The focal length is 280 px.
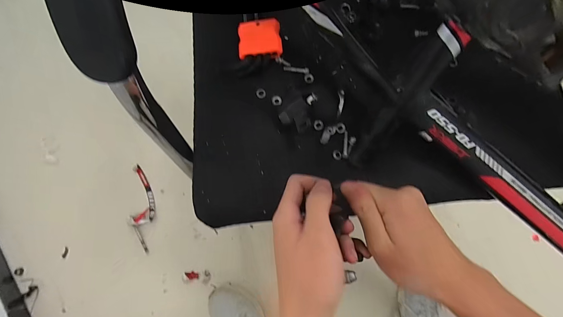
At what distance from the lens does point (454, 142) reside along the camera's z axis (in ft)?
0.985

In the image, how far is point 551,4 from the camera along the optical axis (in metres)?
0.106

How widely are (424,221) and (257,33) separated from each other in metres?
0.285

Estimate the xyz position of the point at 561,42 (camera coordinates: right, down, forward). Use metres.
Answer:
(0.128, -0.053, 0.128)

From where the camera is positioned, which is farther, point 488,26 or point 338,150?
point 338,150

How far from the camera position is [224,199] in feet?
1.116

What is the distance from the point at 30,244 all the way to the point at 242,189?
0.776 meters

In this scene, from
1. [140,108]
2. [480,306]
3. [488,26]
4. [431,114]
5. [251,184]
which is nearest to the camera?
[488,26]

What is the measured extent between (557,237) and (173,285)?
0.770 m

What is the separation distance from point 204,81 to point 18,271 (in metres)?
0.814

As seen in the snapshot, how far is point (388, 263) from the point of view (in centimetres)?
23.3

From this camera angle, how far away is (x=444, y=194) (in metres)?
0.343

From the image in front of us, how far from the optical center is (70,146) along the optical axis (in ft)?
2.639

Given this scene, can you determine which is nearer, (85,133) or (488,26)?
(488,26)

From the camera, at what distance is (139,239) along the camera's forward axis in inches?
29.75

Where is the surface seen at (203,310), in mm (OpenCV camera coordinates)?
(-200, 391, 721)

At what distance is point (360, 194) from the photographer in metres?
0.241

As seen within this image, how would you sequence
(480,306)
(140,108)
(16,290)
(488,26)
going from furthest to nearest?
(16,290) → (140,108) → (480,306) → (488,26)

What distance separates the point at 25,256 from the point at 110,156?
13.40 inches

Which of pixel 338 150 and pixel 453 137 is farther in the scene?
pixel 338 150

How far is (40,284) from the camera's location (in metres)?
0.736

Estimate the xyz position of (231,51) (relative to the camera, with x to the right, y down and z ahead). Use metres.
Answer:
(-0.066, -0.141, 0.368)

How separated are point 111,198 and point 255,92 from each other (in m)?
0.652
